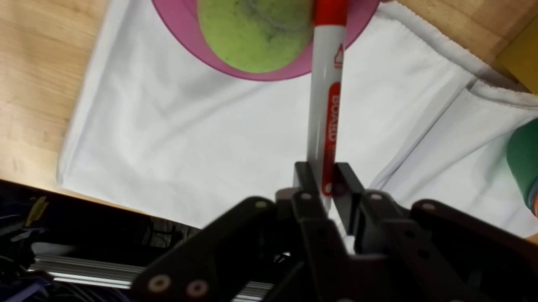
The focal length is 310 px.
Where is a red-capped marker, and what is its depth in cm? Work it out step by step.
Pixel: (326, 84)
Opposite edges: (310, 103), (339, 105)
Size in the image = √((339 - 310)² + (105 - 103)²) = 29 px
Real size ≈ 1.5 cm
Distance from the camera = focal length × real size / size in the image = 310 × 1.5 / 29 = 16.0 cm
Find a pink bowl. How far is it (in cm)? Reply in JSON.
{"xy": [180, 21], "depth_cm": 16.9}
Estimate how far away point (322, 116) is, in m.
0.156
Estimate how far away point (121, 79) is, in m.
0.239
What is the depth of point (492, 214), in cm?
34.1
